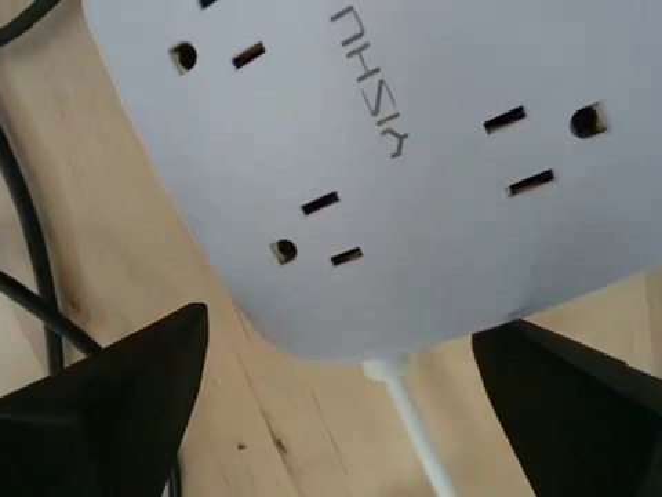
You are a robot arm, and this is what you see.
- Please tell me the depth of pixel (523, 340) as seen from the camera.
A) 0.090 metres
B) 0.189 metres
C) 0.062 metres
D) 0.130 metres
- A)
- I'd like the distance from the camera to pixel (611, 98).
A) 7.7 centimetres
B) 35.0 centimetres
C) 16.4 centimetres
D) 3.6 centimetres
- A)
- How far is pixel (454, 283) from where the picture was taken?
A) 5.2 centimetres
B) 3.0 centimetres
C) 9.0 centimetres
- C)
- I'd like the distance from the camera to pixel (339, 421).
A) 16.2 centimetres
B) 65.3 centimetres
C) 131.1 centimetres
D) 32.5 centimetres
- A)
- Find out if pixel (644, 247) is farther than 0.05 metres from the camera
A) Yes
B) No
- A)
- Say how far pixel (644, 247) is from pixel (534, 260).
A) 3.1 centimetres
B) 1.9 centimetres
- B)
